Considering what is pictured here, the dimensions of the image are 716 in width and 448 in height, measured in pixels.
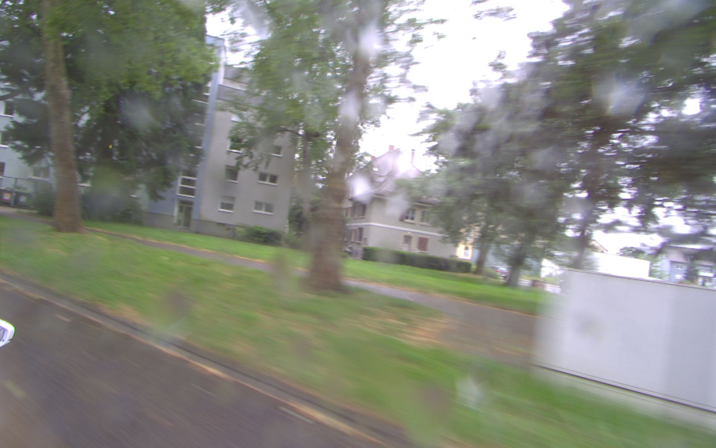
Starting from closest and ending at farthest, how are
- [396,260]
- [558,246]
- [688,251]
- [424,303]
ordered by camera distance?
[424,303]
[688,251]
[558,246]
[396,260]

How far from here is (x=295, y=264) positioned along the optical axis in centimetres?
1392

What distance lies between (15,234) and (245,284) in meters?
7.96

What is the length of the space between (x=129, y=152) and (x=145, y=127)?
170cm

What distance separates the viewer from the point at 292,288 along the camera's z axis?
24.5 feet

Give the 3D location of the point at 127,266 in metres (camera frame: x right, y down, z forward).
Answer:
(-4.97, 0.66, 7.88)

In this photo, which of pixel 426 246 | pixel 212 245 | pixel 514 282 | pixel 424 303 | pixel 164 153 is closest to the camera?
pixel 424 303

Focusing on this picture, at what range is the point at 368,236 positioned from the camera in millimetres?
39853

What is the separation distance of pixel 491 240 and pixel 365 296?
20348 millimetres

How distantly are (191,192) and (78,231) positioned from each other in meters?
29.5

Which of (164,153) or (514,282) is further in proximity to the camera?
(164,153)

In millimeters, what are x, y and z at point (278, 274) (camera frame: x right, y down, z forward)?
(-2169, 1043, 9768)

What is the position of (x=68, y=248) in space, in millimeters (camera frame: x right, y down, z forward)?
(-7291, 357, 9222)

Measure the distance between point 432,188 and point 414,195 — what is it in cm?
173

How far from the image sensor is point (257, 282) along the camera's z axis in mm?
7697

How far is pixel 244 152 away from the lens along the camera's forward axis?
29.9 metres

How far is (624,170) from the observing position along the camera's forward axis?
41.5ft

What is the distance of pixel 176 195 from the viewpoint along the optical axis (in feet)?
107

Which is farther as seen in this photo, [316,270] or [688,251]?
[688,251]

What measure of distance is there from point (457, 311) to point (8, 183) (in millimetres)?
42954

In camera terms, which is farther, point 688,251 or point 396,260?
point 396,260

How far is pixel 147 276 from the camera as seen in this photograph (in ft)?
23.9

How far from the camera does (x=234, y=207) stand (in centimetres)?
3488
